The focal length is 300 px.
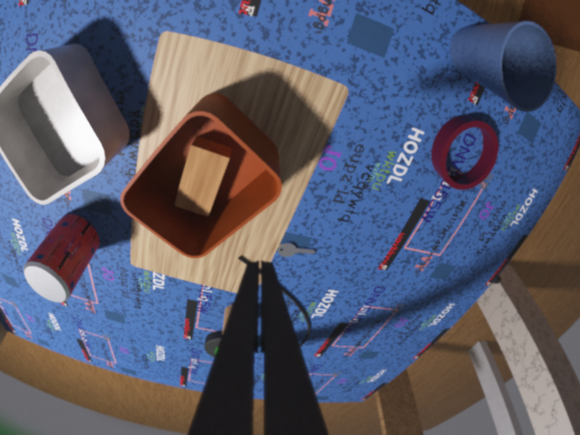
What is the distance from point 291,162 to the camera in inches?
12.86

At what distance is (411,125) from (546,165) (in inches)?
11.06

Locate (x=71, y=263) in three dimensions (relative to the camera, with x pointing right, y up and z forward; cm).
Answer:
(-27.0, -5.8, 29.2)

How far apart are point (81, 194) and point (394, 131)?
0.404 meters

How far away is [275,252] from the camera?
402 millimetres

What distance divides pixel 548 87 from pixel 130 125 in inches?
17.23

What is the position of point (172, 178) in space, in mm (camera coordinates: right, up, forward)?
(-136, 45, 323)

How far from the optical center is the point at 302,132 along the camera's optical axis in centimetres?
30.7

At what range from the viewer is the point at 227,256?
1.312 ft

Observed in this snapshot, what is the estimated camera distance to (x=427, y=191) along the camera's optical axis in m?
0.361

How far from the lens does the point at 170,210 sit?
1.038 feet

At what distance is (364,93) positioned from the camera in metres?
0.286

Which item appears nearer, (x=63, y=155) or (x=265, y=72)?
(x=265, y=72)

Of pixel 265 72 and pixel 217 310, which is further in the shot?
pixel 217 310

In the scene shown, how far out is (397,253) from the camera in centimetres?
42.1

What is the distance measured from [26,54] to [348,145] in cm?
40.2

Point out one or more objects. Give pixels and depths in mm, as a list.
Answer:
- block [202,176]: 294 mm
- cup [518,61]: 215 mm
- can [62,257]: 281 mm
- key [292,249]: 396 mm
- bin [235,189]: 338 mm
